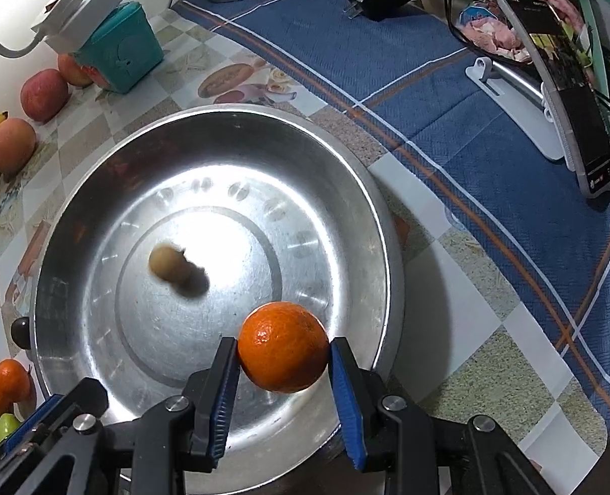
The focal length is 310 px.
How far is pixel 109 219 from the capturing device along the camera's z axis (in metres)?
0.19

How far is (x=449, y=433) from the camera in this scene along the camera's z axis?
0.07 m

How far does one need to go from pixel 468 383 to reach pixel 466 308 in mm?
40

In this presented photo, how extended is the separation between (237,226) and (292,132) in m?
0.07

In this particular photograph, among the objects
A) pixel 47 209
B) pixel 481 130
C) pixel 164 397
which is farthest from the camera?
pixel 47 209

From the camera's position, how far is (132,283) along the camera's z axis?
6.99 inches

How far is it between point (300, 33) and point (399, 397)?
0.31 meters

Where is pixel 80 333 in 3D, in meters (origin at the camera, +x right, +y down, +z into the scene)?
(-0.153, 0.057, 0.164)

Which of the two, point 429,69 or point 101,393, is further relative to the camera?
point 429,69

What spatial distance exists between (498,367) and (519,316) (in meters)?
0.03

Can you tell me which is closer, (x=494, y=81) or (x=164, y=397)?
(x=164, y=397)

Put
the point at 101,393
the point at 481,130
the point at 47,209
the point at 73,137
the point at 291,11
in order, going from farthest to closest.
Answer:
the point at 291,11, the point at 73,137, the point at 47,209, the point at 481,130, the point at 101,393

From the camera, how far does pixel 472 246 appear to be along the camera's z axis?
160mm

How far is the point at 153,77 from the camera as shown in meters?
0.26

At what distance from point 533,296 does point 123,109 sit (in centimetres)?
37.0

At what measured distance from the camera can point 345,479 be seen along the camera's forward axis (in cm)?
12.3

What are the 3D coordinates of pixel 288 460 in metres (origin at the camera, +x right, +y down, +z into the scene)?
(-0.005, 0.091, 0.109)

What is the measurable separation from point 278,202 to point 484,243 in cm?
12.6

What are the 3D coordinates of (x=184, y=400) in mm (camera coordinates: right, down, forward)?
(-33, 42, 73)

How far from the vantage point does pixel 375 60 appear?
0.23 metres

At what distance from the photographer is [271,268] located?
170 millimetres

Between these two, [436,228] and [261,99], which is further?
[261,99]

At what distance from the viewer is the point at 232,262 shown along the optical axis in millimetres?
175
